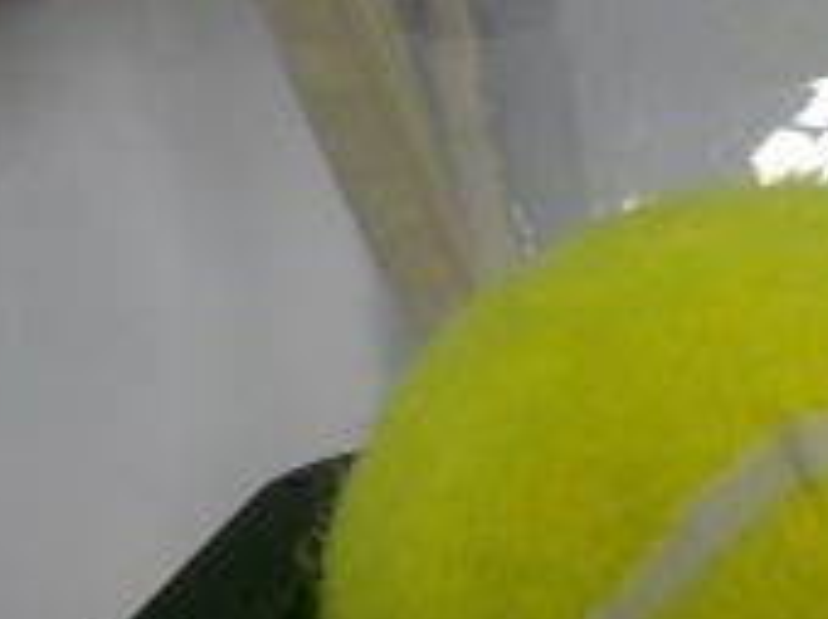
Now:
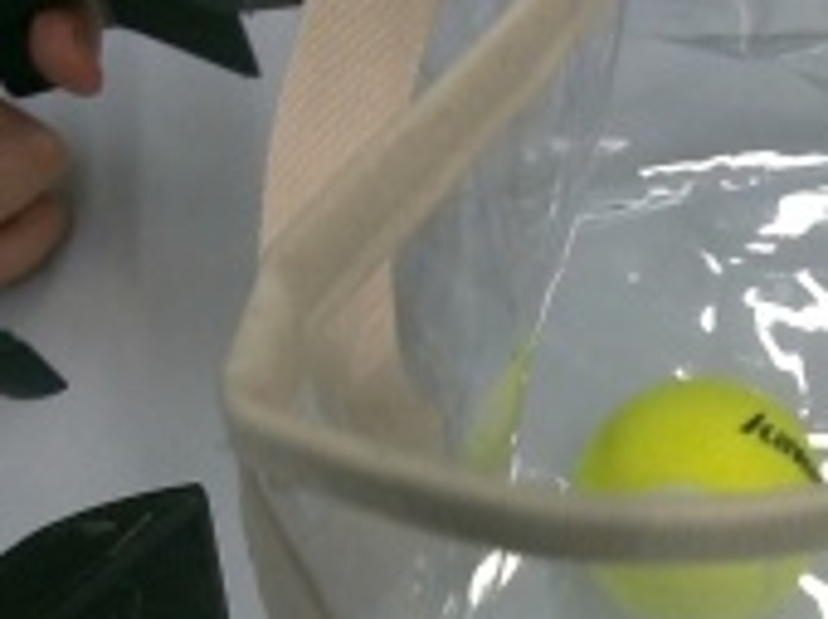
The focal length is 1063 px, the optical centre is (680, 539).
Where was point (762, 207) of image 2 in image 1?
out of view
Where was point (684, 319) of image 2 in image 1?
out of view
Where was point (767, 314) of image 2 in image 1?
out of view
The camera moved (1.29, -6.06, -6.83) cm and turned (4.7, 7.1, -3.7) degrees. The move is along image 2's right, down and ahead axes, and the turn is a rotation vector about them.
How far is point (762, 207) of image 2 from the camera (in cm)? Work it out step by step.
Same point in image 1: out of view, so can't triangulate
Depth by eye ≈ 36.1 cm
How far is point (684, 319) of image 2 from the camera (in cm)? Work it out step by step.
Same point in image 1: out of view, so can't triangulate
Depth by eye ≈ 35.1 cm
